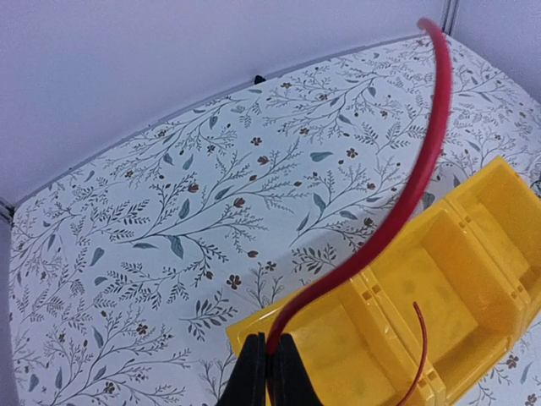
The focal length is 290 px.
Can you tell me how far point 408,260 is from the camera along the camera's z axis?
298mm

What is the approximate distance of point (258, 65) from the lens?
0.517m

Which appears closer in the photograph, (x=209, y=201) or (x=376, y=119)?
(x=209, y=201)

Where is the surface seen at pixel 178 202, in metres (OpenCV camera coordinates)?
(-0.123, 0.005, 0.387)

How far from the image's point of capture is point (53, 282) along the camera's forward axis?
0.343 meters

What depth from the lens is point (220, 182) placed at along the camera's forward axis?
39.6cm

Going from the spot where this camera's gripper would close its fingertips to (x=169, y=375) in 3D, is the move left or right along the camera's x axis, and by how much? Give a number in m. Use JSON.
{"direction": "left", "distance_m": 0.109}

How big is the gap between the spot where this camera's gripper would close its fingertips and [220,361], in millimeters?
221

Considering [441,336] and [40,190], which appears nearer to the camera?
[441,336]

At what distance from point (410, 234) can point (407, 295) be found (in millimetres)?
82

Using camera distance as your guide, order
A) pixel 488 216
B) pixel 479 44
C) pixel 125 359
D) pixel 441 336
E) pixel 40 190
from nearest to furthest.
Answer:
pixel 441 336 < pixel 125 359 < pixel 488 216 < pixel 40 190 < pixel 479 44

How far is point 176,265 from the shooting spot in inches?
13.31

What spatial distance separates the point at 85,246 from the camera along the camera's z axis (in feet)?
1.212

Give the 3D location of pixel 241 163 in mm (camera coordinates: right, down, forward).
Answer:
(-38, -50, 409)

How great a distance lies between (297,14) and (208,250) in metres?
0.440

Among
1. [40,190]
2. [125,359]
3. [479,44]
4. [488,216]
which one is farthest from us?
[479,44]

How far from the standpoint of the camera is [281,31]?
0.479 m

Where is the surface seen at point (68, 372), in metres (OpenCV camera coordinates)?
(-0.262, 0.228, 0.269)

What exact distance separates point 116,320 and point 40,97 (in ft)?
1.238

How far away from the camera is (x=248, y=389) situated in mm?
60

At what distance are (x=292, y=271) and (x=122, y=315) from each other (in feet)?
0.713

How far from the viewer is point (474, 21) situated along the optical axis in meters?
0.513

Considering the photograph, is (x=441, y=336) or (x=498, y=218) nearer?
(x=441, y=336)

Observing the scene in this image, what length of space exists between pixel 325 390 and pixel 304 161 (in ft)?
0.949

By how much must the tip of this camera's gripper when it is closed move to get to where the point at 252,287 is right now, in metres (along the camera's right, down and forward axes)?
(-0.018, 0.047, 0.218)

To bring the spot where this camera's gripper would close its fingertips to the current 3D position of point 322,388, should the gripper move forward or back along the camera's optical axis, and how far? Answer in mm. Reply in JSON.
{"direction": "forward", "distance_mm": 147}

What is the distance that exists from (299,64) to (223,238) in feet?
1.304
